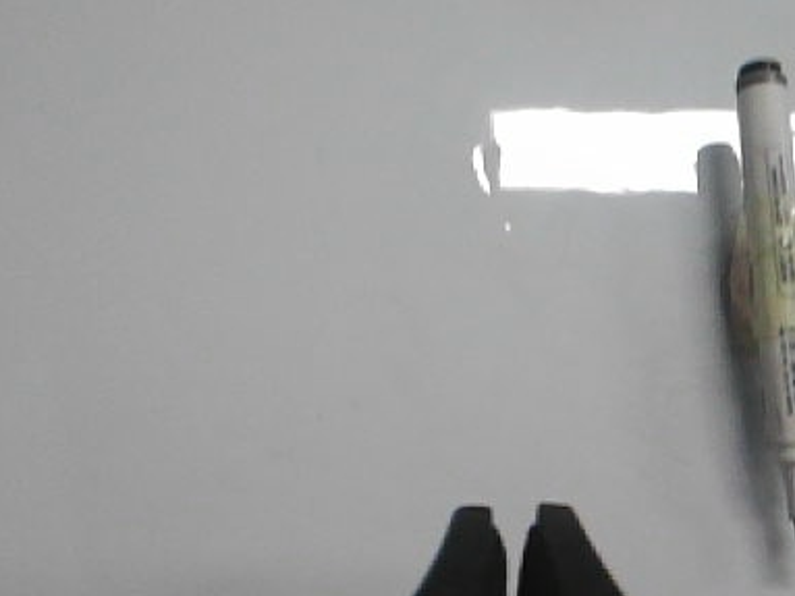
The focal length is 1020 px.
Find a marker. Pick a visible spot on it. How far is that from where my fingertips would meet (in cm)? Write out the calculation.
Where the fingertips would meet: at (510, 579), depth ≈ 11.6 cm
Marker: at (783, 283), depth ≈ 29.0 cm
Ahead = object depth - fingertip depth = 29.0 - 11.6 = 17.4 cm
Right of the fingertips ≈ 7.7 cm
Down from the fingertips ≈ -3.5 cm
Straight-line distance = √(ahead² + right² + down²) = √(17.4² + 7.7² + (-3.5)²) = 19.3 cm
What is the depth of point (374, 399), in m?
0.292
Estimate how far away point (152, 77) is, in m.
0.318
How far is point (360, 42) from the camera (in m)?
0.329
